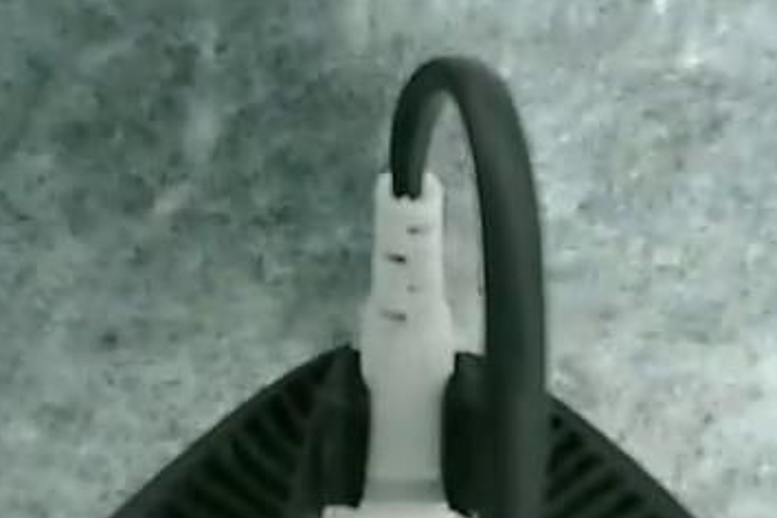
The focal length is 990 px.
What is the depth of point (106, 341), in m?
0.15
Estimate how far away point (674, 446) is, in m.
0.15
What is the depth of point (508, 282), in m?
0.09
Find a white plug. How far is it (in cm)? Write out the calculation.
Pixel: (407, 301)
Endpoints: (365, 375), (451, 375)
Size in the image = 451 - 365 = 86 px
Physical size ≈ 1.0 cm
Distance = focal length · physical size / size in the image = 990 · 1.0 / 86 = 11.5 cm
